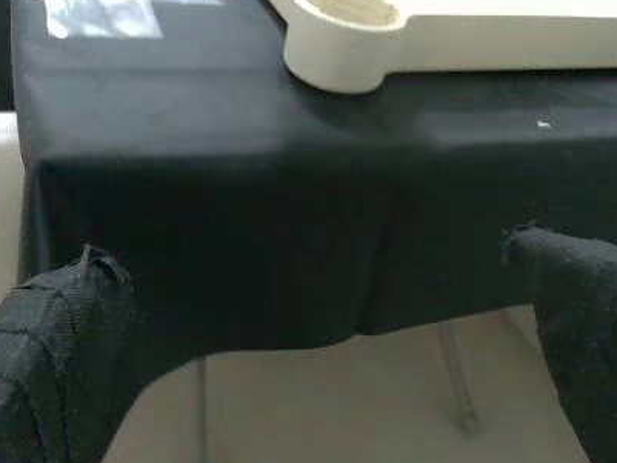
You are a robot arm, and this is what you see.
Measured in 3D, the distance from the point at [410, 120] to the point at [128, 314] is 21.0 centimeters.
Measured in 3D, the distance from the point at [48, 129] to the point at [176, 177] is 4.9 centimeters.
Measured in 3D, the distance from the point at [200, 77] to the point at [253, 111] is 3.2 centimeters.
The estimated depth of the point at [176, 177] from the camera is 23.4 centimeters.
